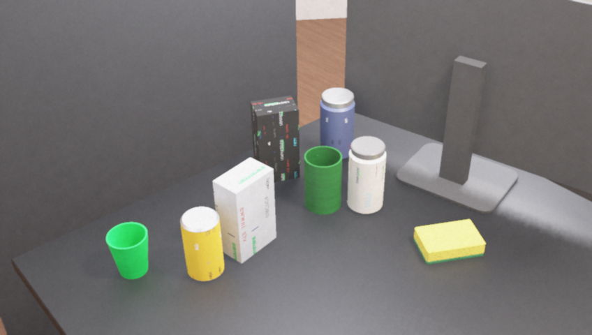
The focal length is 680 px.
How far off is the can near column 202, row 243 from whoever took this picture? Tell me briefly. Roughly 114 cm.
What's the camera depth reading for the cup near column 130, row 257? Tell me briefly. Around 116 cm.
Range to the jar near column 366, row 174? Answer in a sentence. The jar near column 366, row 174 sits about 128 cm away.
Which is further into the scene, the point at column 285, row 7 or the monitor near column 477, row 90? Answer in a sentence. My answer is the point at column 285, row 7.
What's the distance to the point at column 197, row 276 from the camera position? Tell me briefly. Around 119 cm.
